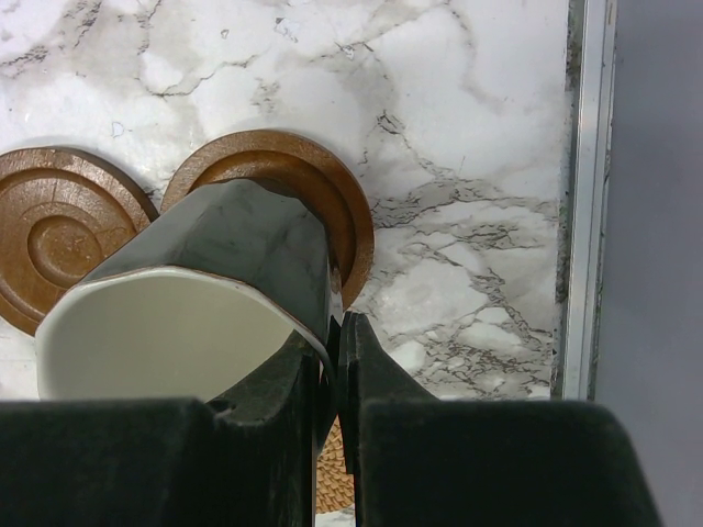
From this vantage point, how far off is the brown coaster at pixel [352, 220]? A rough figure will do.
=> It's about 0.22 m away.
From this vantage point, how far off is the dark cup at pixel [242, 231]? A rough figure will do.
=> It's about 0.13 m away.
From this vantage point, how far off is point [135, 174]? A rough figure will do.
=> It's about 0.22 m away.
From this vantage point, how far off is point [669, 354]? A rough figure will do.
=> It's about 0.23 m away.
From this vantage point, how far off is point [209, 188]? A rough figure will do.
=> It's about 0.17 m away.
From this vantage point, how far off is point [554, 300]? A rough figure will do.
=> It's about 0.24 m away.
